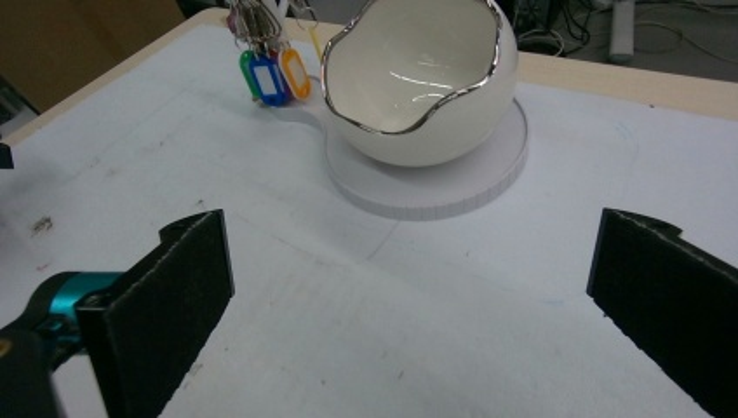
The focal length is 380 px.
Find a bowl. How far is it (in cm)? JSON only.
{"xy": [418, 70], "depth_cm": 30.6}
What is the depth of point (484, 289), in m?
0.232
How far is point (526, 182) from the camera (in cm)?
27.7
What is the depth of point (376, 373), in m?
0.212
